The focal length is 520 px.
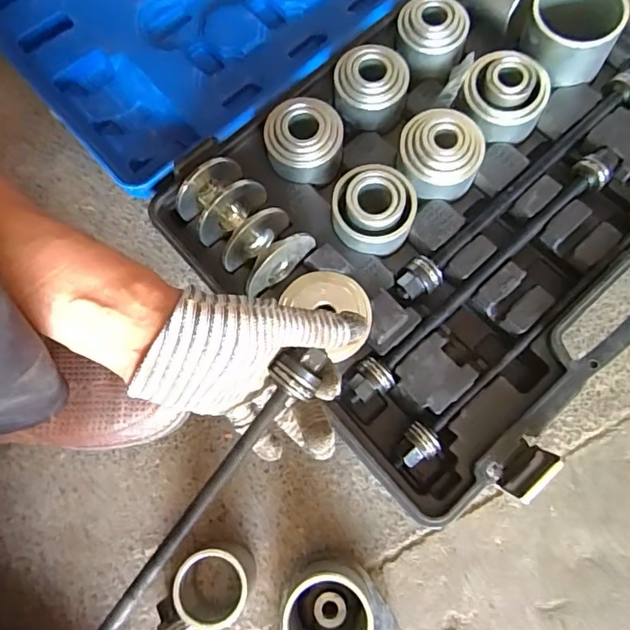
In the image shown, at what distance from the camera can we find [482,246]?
1.600 ft

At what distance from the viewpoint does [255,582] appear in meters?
0.45

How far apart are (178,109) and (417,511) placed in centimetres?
47.1

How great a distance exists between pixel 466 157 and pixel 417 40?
144 millimetres

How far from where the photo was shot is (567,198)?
0.49m

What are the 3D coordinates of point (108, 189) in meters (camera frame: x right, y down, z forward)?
(-0.221, -0.134, 0.561)

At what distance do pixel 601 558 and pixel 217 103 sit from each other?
1.892 ft

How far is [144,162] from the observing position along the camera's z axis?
0.54 meters

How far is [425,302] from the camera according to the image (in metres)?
0.49

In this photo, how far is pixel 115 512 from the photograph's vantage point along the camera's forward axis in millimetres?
467

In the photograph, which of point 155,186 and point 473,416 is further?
point 155,186

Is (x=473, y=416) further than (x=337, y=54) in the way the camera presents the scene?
No

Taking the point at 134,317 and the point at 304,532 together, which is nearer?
the point at 134,317

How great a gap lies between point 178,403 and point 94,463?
0.21 meters

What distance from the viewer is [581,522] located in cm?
45.3

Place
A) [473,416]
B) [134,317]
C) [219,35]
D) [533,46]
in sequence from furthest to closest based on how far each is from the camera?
[219,35] → [533,46] → [473,416] → [134,317]

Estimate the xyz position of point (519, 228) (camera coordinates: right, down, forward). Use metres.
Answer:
(0.195, -0.083, 0.490)

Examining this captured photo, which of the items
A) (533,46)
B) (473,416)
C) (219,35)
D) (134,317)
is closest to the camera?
(134,317)

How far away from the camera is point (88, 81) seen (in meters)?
0.57

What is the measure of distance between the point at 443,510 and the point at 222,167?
0.36m

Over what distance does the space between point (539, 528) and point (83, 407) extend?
41.2 centimetres

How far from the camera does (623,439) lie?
469 millimetres

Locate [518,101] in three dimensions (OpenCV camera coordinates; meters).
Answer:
(0.191, -0.200, 0.484)
